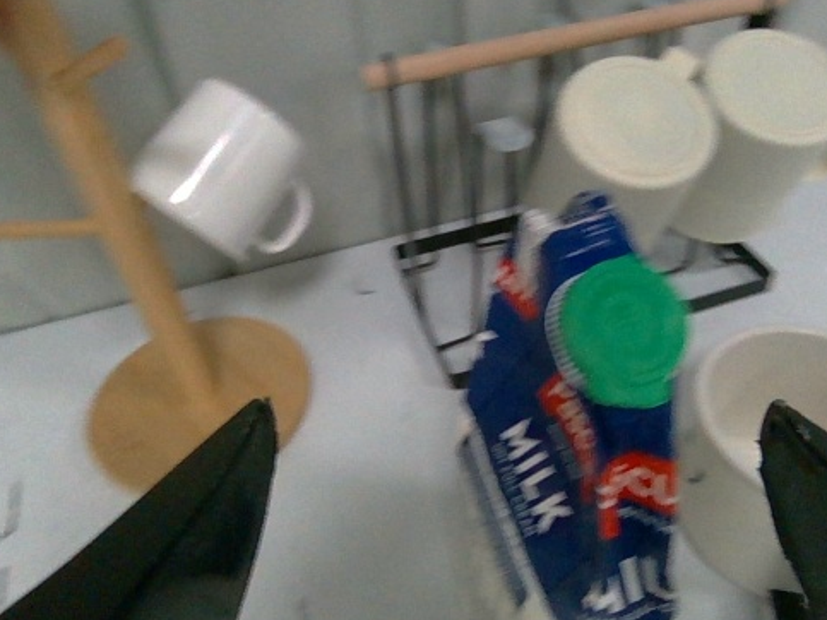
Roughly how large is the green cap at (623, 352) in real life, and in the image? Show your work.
Actual span ≈ 3.4 cm
Edge pixels: (623, 257), (623, 406)
Apparent span = 406 − 257 = 149 px
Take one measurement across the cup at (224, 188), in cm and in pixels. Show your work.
Actual span ≈ 6.6 cm
Edge pixels: (195, 232), (274, 114)
Apparent span = √((274 − 195)² + (232 − 114)²) = 142 px
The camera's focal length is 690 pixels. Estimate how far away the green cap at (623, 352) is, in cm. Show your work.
Depth = focal length × actual span ÷ apparent span = 690 × 3.4 ÷ 149 = 15.7 cm
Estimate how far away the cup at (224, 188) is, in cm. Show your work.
Depth = focal length × actual span ÷ apparent span = 690 × 6.6 ÷ 142 = 32.1 cm
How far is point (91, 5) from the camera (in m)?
0.320
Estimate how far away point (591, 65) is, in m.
0.323
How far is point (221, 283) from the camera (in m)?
0.481
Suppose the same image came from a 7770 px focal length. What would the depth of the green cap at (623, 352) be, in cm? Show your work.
Depth = focal length × actual span ÷ apparent span = 7770 × 3.4 ÷ 149 = 177.3 cm
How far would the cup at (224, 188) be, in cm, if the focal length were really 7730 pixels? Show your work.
Depth = focal length × actual span ÷ apparent span = 7730 × 6.6 ÷ 142 = 359.3 cm
